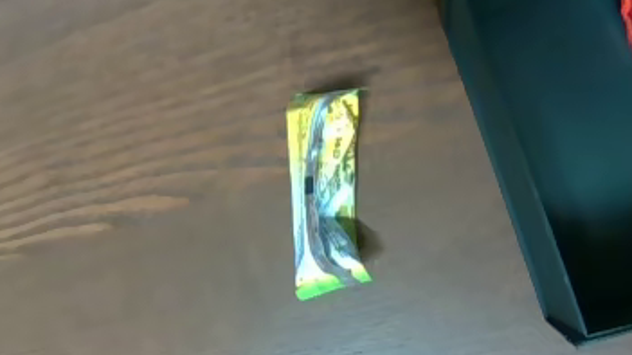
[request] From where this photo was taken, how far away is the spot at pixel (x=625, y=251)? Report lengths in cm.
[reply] Close to 31.9 cm.
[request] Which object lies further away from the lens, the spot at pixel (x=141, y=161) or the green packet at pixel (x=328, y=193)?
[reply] The spot at pixel (x=141, y=161), by depth.
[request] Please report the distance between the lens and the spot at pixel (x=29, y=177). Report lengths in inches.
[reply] The depth is 16.2 in.
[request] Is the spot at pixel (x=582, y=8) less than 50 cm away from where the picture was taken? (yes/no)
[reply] yes
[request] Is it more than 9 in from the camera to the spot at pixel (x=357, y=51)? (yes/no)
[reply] yes
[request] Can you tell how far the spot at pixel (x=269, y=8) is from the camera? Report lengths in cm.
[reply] Roughly 38.4 cm.
